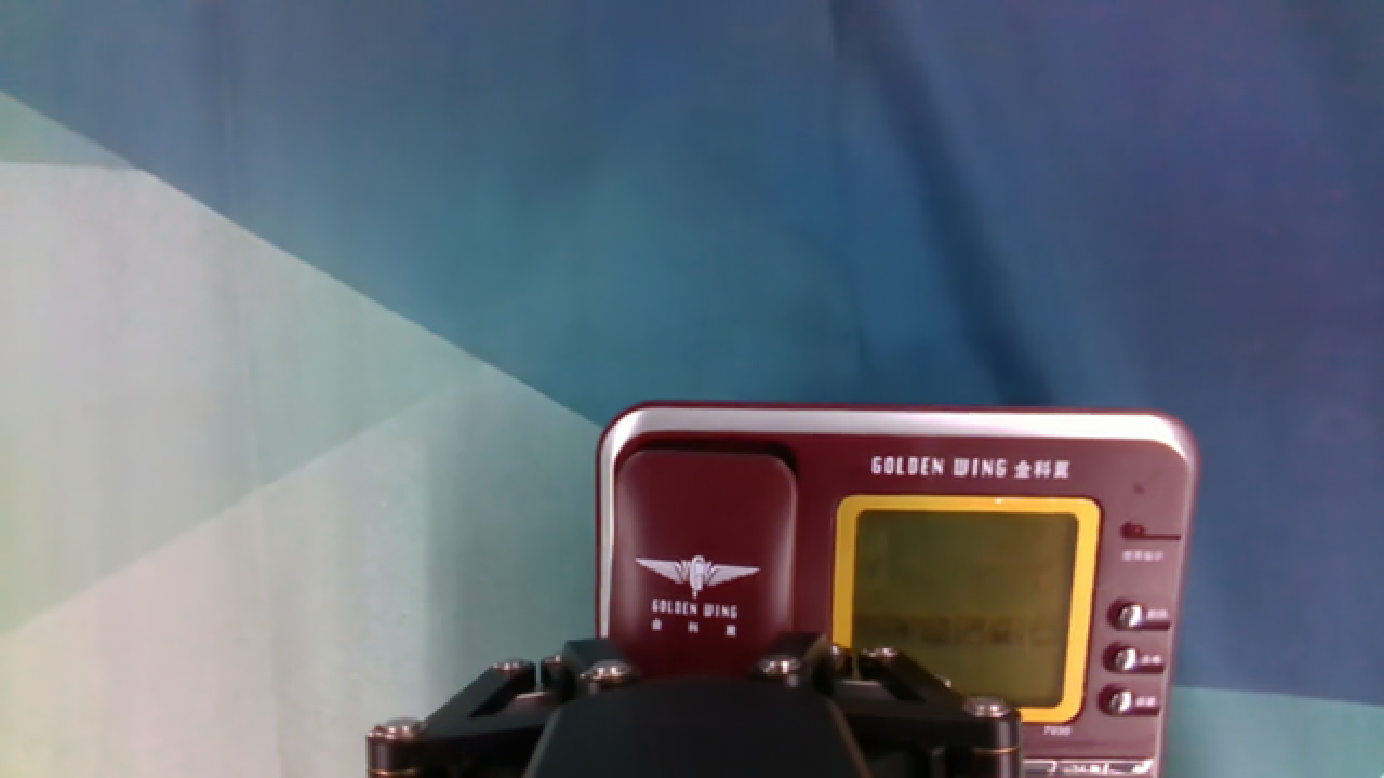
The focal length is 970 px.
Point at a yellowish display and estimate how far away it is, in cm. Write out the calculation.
Location: (963, 591)
Endpoints: (834, 599), (1089, 612)
Size in pixels = √((1089 - 834)² + (612 - 599)²) = 255 px
Actual size ≈ 7.2 cm
Distance from the camera = focal length × actual size / size in pixels = 970 × 7.2 / 255 = 27.4 cm
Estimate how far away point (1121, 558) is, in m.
0.276
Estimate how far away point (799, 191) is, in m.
0.342
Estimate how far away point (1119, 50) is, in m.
0.345
